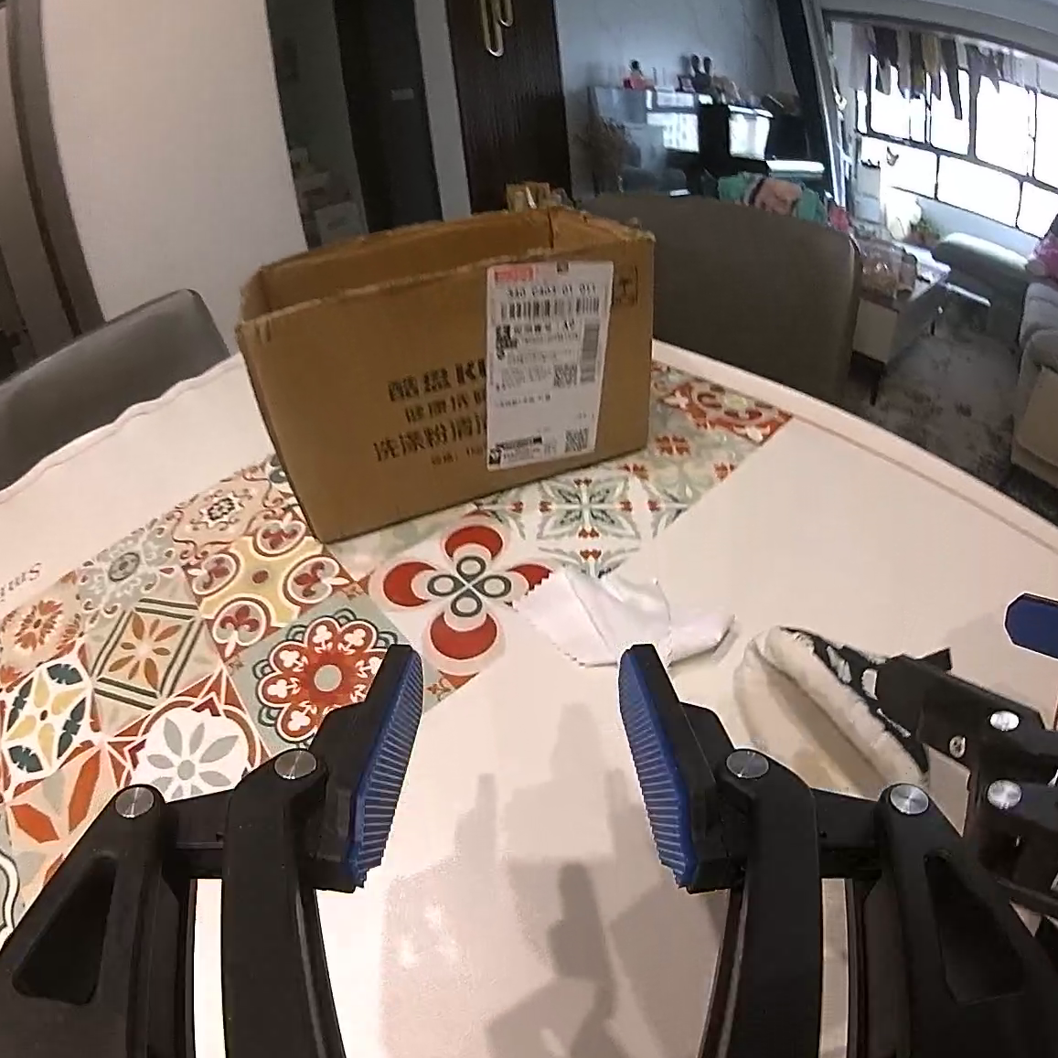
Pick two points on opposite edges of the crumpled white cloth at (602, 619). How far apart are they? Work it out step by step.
Real size ≈ 10.4 cm
Endpoints: (516, 614), (729, 627)
Size in the image = √((729 - 516)² + (627 - 614)²) = 213 px
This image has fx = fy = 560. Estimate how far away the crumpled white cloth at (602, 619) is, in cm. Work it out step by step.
Distance = focal length · real size / size in the image = 560 · 10.4 / 213 = 27.3 cm
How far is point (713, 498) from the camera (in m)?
0.34
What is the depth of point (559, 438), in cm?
34.4
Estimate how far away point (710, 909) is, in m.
0.16
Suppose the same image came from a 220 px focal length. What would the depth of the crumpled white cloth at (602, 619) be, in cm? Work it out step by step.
Distance = focal length · real size / size in the image = 220 · 10.4 / 213 = 10.7 cm
